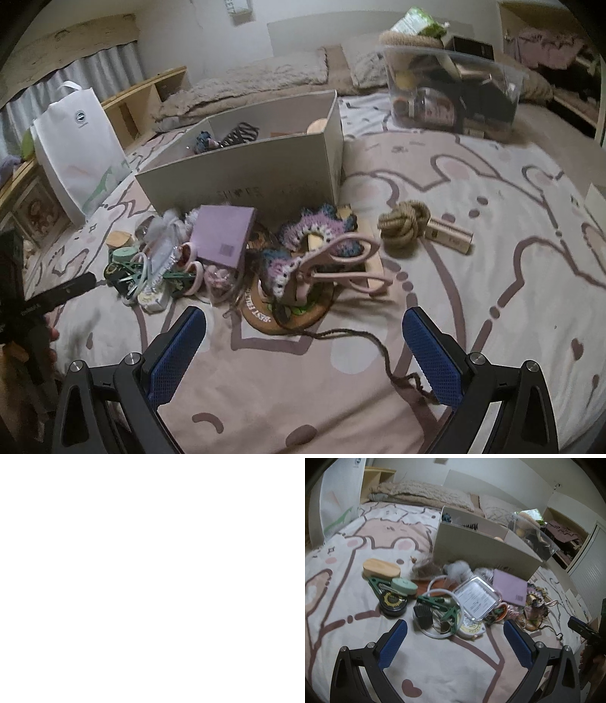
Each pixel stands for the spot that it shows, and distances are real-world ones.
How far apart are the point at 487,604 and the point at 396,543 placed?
30.9 centimetres

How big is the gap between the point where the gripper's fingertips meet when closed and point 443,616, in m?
0.05

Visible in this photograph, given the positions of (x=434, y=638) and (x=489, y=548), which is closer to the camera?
(x=434, y=638)

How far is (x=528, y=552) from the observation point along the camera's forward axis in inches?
13.02

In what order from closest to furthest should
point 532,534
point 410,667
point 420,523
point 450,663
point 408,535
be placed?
point 410,667, point 450,663, point 408,535, point 420,523, point 532,534

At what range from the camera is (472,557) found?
25.3cm

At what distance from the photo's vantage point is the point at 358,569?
0.618ft

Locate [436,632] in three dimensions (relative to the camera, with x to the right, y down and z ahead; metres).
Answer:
(-0.028, 0.072, 0.173)

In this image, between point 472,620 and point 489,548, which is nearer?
point 472,620

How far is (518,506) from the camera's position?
1049mm

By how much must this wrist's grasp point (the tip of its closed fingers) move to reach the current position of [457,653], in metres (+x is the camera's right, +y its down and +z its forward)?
(0.005, 0.066, 0.026)

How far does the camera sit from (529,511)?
485 mm

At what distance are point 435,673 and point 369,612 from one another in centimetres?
13.7

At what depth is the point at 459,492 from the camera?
2.601 feet

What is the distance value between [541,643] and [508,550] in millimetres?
230

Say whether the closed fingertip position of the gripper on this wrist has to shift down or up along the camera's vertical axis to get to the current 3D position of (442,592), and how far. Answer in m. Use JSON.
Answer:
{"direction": "up", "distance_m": 0.025}

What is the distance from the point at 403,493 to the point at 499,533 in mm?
721

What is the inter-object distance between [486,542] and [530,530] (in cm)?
52.6

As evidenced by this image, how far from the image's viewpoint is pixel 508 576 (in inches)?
9.73

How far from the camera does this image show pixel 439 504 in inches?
27.24

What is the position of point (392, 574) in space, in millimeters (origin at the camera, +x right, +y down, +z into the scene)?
(-116, -25, 194)

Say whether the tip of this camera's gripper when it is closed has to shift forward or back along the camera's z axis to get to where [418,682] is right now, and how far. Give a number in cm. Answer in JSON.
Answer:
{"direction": "back", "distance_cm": 2.4}

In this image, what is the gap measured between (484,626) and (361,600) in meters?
0.22

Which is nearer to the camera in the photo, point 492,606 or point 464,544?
point 492,606

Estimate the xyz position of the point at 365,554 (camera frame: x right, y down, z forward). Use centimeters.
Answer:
(-23.0, -8.6, 22.5)

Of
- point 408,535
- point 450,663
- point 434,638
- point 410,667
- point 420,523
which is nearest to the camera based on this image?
point 410,667

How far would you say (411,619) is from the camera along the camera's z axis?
0.572 feet
